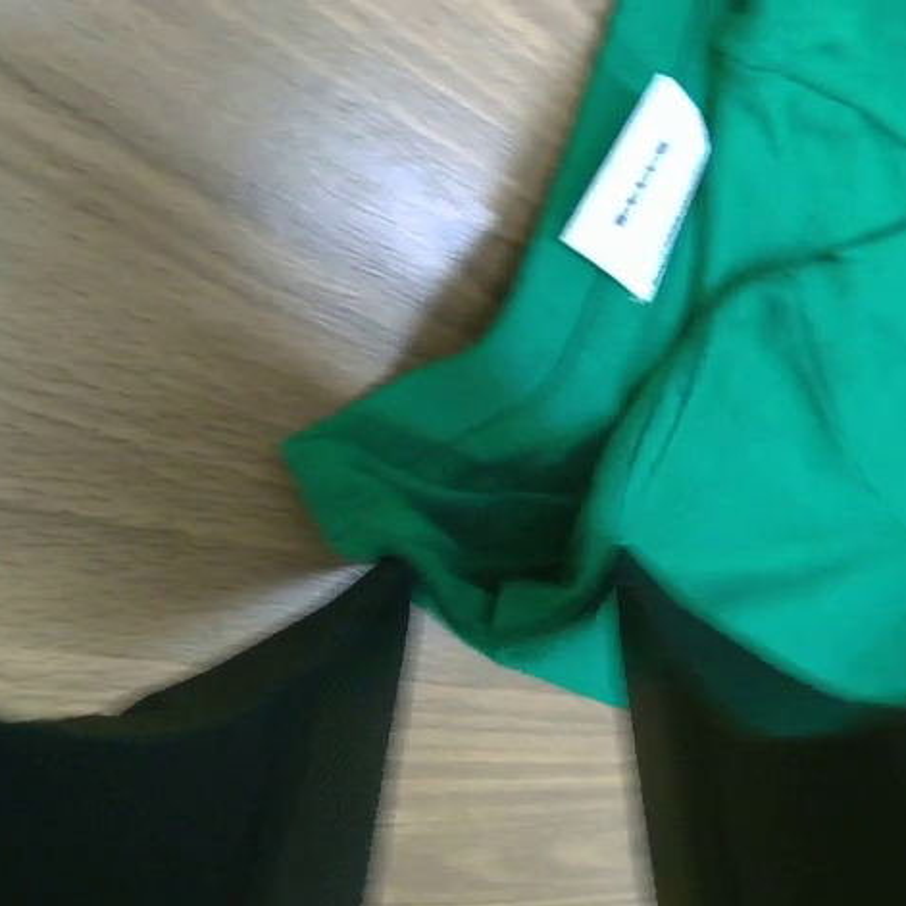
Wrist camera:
### If the robot kept only the right half of the image, would the part of the green cloth at (x=866, y=431) still be visible?
yes

### Would a gripper starting at the right edge of the image have more or less risk of hitting the green cloth at (x=866, y=431) than one at the left edge?
more

